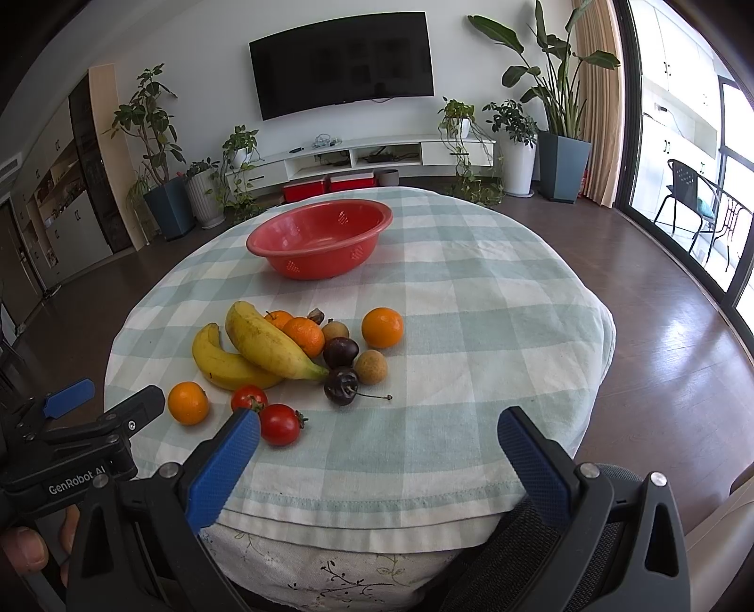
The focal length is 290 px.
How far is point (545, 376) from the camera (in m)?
0.215
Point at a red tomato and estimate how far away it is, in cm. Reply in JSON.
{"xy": [249, 394], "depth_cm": 20.4}
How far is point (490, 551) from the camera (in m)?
0.116
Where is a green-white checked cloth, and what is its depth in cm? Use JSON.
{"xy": [504, 328], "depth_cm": 26.2}
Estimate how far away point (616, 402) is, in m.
0.669
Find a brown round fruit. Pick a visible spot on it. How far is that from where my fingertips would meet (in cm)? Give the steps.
Where the fingertips would meet: pixel (380, 406), depth ~ 12.9 cm
Brown round fruit: pixel (370, 366), depth ~ 22.3 cm
Ahead = object depth - fingertip depth = 22.3 - 12.9 = 9.4 cm
Right of the fingertips ~ -0.7 cm
Down from the fingertips ~ -0.6 cm
Total distance = sqrt(ahead**2 + right**2 + down**2) = sqrt(9.4**2 + (-0.7)**2 + (-0.6)**2) = 9.4 cm
